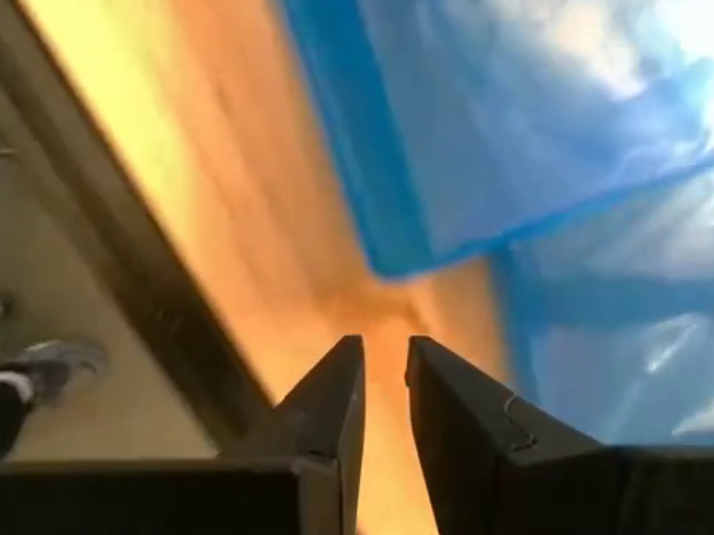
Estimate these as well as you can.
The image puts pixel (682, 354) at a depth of 172 millimeters.
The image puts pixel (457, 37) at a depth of 144 millimeters.
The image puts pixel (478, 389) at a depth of 77 millimeters.
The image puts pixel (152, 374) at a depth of 844 millimeters.
